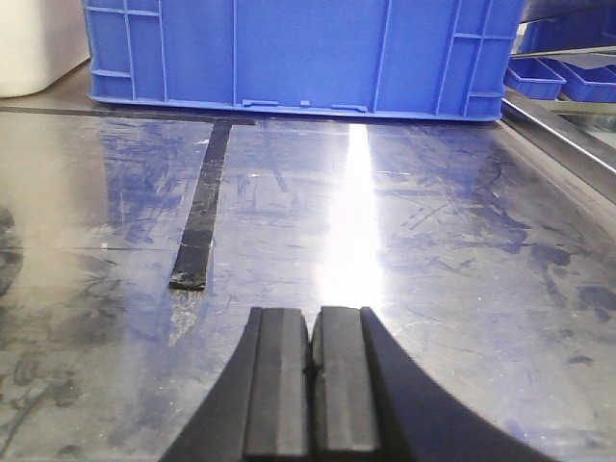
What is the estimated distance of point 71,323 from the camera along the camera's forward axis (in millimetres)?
211

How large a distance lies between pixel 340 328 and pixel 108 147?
340 mm

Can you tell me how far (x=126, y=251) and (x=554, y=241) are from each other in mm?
263

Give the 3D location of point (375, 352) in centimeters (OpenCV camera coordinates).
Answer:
(1.2, 2.5, 8.8)

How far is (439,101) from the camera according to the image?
0.482m

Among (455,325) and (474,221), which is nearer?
(455,325)

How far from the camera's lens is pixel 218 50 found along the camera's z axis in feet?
1.485

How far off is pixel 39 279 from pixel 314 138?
0.863 ft

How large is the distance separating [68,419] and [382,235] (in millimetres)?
193

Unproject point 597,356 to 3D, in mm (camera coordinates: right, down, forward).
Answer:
(130, 64, 217)

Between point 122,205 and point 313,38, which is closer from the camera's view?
point 122,205

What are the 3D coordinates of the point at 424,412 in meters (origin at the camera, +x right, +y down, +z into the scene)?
(0.017, 0.029, 0.070)

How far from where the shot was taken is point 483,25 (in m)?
0.450

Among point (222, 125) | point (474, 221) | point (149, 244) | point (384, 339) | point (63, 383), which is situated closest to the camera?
point (384, 339)

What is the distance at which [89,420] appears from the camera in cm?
17.0

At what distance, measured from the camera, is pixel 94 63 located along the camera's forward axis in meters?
0.446

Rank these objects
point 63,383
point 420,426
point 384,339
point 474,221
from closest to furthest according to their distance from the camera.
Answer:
point 420,426, point 384,339, point 63,383, point 474,221

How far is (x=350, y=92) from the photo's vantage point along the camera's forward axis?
1.569 feet

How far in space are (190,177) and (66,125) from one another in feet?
0.500

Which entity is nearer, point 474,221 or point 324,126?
point 474,221

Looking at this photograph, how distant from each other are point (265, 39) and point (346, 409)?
42.3cm

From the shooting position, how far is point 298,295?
240mm

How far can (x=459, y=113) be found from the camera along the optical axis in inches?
19.46
